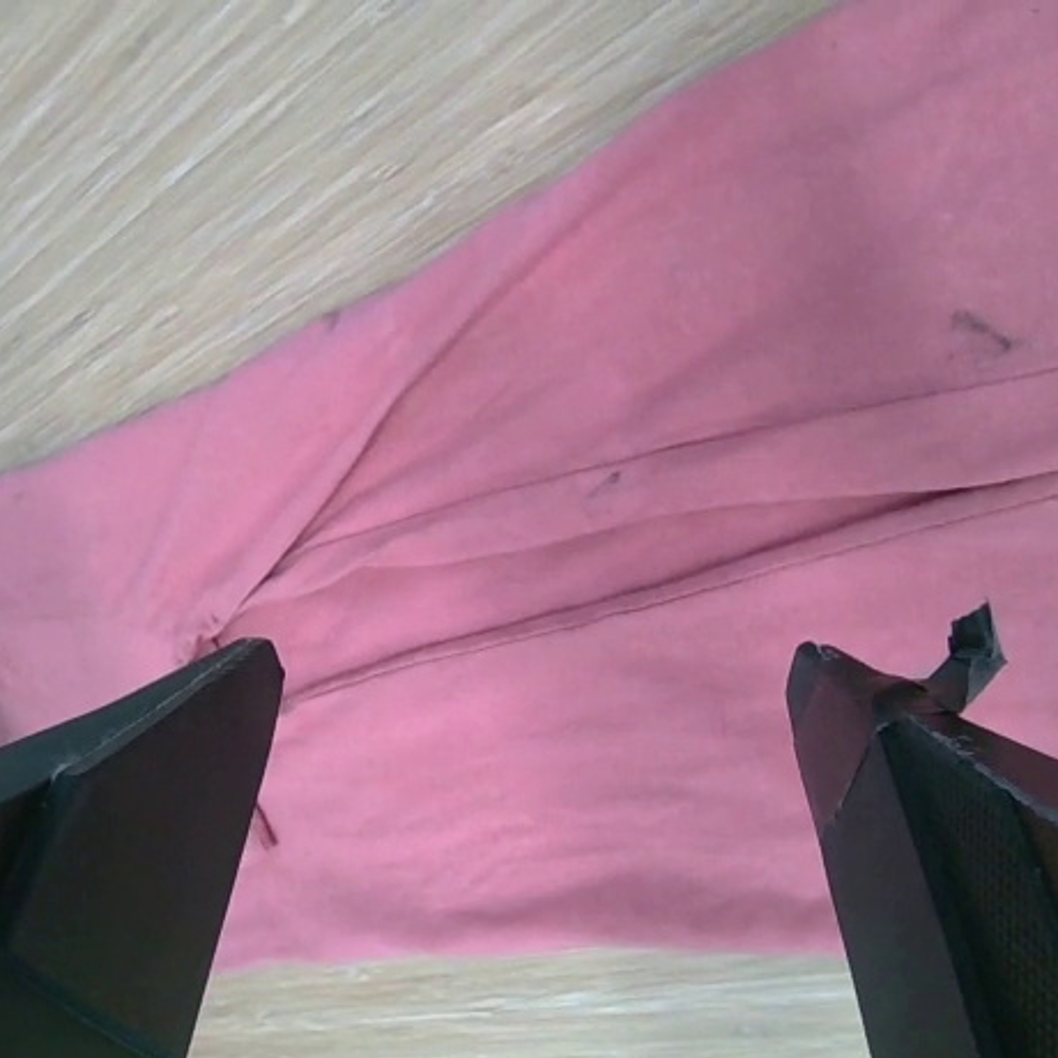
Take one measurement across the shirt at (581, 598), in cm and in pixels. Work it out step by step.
Real span ≈ 26.7 cm
Edge pixels: (570, 177), (590, 942)
Apparent span = √((590 - 570)² + (942 - 177)²) = 765 px
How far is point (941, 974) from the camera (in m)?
0.094
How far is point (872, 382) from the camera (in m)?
0.250
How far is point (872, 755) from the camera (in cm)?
11.6
